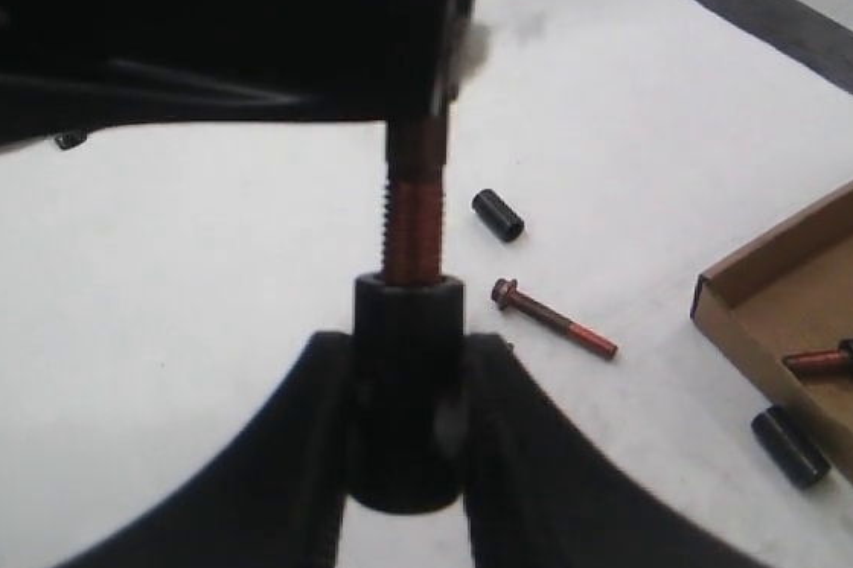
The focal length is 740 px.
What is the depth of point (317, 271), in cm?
46.9
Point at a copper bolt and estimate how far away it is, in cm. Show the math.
Location: (506, 296)
Opposite edges: (494, 288), (617, 349)
Size in pixels = √((617 - 494)² + (349 - 288)²) = 137 px
Actual size ≈ 7.3 cm
Depth = focal length × actual size / size in pixels = 740 × 7.3 / 137 = 39.4 cm
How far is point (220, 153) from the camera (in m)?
0.557
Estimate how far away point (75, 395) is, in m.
0.431
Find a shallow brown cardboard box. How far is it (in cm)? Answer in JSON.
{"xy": [811, 285], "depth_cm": 41.6}
